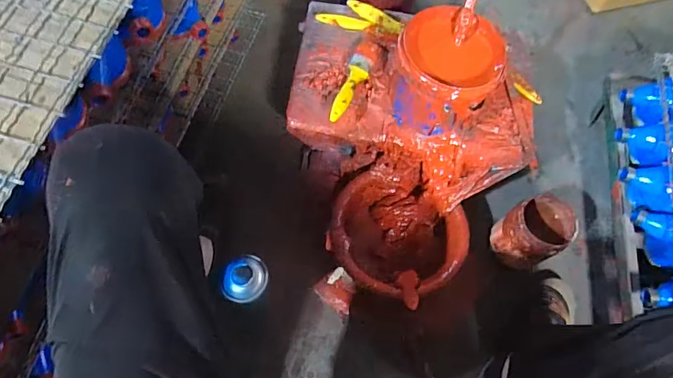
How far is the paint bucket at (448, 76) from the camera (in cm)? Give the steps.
Endpoints: (440, 5), (440, 134)
Real span ≈ 18.9 cm
Apparent span = 134 - 5 = 129 px
Focal length ≈ 450 px
Depth = focal length × real span / apparent span = 450 × 18.9 / 129 = 65.9 cm
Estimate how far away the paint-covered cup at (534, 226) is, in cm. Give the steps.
Endpoints: (495, 253), (571, 207)
Real span ≈ 15.3 cm
Apparent span = √((571 - 495)² + (253 - 207)²) = 89 px
Depth = focal length × real span / apparent span = 450 × 15.3 / 89 = 77.4 cm
